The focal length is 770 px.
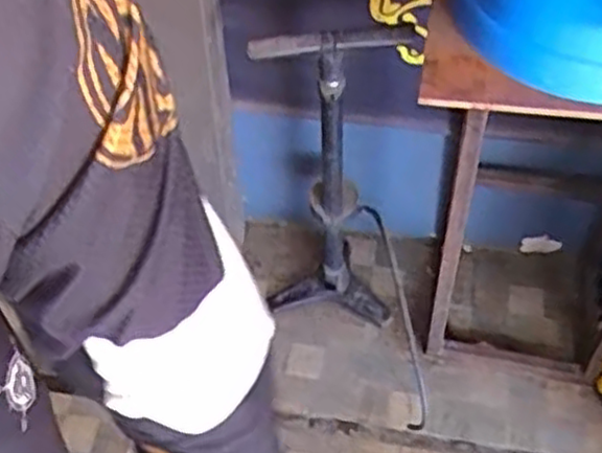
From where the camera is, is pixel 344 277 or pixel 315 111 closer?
pixel 315 111

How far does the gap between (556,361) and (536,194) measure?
0.30 m

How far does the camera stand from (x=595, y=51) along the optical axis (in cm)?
71.9

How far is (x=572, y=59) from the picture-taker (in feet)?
2.45

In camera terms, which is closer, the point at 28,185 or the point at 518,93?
the point at 28,185

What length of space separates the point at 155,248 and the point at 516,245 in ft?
4.29

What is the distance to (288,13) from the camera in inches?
44.90

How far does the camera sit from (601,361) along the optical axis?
1.35m

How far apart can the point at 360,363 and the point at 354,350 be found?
0.03 meters

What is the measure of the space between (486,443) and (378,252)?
0.40m

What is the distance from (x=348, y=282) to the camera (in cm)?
147.0

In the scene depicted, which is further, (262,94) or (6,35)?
(262,94)

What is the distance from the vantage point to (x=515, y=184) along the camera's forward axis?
1.34 meters

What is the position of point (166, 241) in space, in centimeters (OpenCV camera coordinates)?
(-5.7, 0.6, 32.5)

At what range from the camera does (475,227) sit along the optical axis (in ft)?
4.89

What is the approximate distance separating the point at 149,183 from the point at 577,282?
1289 millimetres

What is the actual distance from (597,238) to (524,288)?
0.530ft

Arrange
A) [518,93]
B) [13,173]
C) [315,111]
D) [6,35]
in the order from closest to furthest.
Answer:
[6,35]
[13,173]
[518,93]
[315,111]

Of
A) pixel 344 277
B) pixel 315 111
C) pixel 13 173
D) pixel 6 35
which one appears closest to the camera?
pixel 6 35

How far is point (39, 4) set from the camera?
0.23 m

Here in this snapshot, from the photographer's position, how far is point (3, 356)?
64.4cm

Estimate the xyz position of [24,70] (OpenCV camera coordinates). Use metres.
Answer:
(-0.084, -0.047, 0.232)

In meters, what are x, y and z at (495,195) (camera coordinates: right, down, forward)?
(0.348, -0.056, 1.386)
